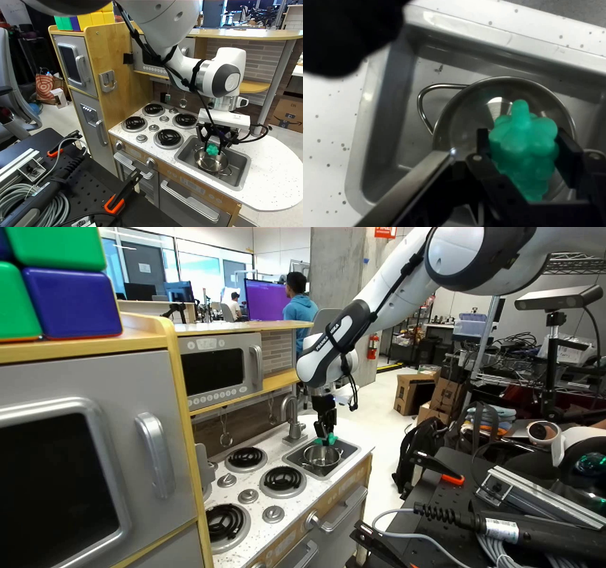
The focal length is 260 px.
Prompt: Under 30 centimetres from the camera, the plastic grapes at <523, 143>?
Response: Yes

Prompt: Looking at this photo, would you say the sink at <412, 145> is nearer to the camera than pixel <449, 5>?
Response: No

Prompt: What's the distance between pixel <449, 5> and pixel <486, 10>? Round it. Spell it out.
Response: Three centimetres

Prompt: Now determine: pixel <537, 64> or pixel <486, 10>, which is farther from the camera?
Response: Pixel <537, 64>

